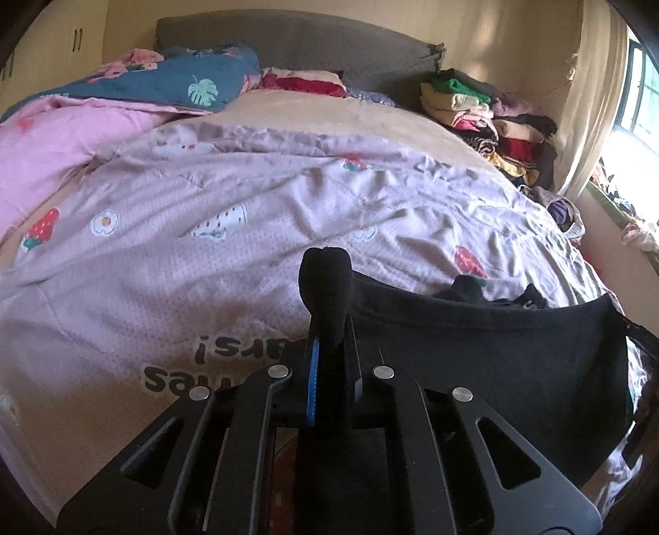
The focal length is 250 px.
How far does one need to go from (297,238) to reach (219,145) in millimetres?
231

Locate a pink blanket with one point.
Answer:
[61, 136]

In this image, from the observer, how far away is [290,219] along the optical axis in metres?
0.259

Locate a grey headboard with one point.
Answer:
[297, 37]

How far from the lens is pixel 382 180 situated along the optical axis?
0.387 metres

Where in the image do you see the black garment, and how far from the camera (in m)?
(494,350), 0.157 m

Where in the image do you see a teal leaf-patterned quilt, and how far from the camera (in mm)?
(197,82), 530 mm

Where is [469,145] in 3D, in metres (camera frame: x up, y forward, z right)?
(0.694, 1.216, 0.830)

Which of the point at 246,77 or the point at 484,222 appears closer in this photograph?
the point at 484,222

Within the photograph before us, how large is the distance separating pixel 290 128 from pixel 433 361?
0.615 meters

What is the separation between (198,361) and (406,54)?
2.027 meters

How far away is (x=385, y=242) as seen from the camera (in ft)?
0.864

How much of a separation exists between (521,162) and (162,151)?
6.192 ft

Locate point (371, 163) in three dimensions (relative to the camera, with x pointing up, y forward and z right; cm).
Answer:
(17.5, 42.2, 7.5)

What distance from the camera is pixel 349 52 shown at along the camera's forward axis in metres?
1.283

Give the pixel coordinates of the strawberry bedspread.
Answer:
(205,246)

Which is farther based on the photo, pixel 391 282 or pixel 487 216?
pixel 487 216

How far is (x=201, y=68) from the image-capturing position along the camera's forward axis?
538 millimetres

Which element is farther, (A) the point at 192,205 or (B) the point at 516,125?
(B) the point at 516,125

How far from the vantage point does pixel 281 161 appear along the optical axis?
1.151ft

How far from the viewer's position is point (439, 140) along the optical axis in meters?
0.877

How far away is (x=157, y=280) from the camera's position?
0.167 metres
